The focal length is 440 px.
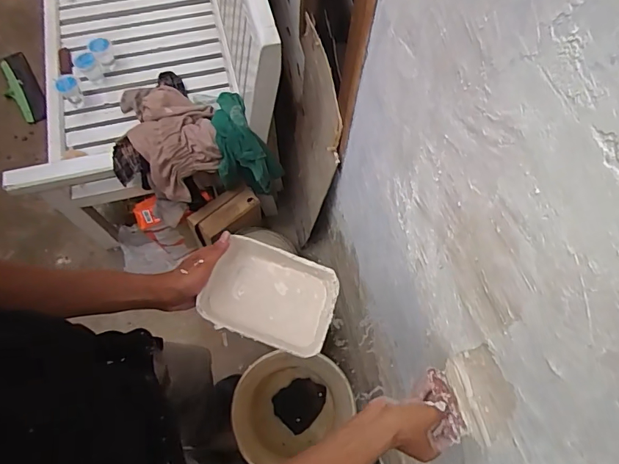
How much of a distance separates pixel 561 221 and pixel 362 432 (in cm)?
30.4

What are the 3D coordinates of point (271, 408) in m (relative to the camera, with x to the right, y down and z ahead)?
(-0.127, 0.589, 1.482)

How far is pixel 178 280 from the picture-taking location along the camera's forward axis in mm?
566

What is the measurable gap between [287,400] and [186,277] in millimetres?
1055

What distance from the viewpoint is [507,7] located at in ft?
1.301

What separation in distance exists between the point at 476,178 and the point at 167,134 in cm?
94.3

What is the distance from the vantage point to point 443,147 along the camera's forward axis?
1.858 ft

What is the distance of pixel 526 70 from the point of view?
38.8 cm

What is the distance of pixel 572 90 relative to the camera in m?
0.338

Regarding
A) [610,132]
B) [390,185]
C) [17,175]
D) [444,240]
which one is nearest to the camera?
[610,132]

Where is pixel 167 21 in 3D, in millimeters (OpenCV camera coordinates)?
(-529, -786, 1660)

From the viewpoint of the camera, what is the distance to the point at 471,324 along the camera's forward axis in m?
0.593

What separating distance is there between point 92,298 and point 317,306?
286mm

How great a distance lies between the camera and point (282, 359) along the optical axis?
1.541 m

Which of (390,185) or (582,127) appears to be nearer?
(582,127)

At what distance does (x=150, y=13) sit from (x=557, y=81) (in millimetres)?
1730

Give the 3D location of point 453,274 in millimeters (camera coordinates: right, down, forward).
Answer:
(201, 60, 621)

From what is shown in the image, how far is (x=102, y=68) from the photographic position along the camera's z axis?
4.965ft

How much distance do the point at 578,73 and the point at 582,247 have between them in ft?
0.448

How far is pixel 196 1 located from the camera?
5.591 ft

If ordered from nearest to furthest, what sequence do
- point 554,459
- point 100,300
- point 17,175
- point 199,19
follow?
point 554,459, point 100,300, point 17,175, point 199,19

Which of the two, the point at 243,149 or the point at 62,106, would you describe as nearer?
the point at 243,149
